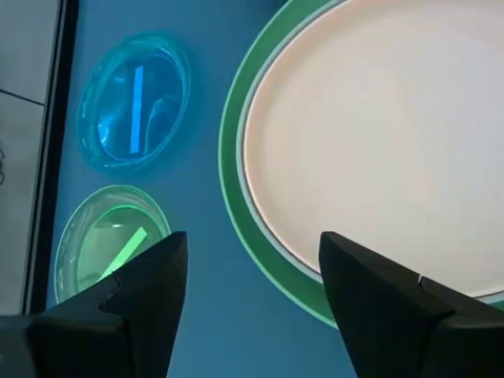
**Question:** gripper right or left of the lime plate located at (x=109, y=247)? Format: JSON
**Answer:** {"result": "right"}

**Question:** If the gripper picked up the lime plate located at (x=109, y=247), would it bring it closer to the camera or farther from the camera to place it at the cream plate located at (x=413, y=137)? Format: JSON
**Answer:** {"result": "closer"}

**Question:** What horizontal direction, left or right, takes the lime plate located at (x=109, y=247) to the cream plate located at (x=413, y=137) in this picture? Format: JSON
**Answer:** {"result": "right"}

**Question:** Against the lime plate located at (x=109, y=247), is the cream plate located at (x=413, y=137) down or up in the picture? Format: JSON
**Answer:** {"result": "up"}

